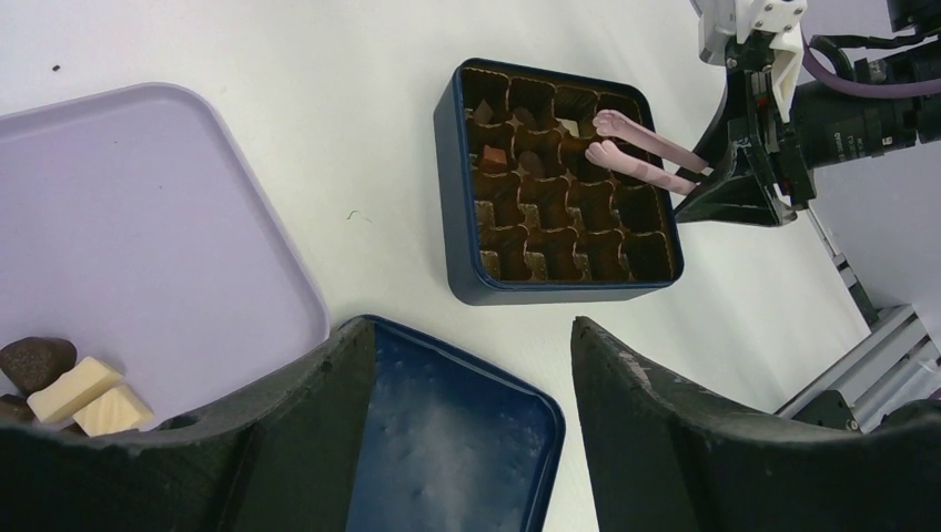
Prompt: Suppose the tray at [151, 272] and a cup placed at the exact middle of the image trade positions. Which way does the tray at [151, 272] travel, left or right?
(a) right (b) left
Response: a

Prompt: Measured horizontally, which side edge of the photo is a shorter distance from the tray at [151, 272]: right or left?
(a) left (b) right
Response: a

